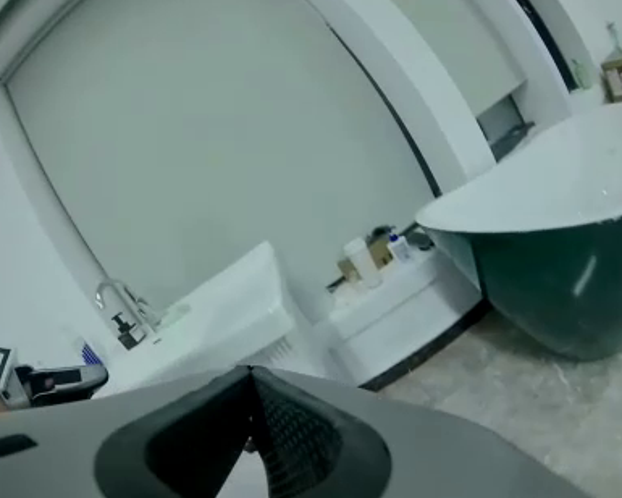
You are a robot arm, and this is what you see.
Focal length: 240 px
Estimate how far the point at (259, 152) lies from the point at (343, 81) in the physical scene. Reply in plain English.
Close to 0.482 m.
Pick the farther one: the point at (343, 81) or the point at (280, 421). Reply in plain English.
It's the point at (343, 81).
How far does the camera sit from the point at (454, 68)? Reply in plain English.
Depth: 0.869 m.
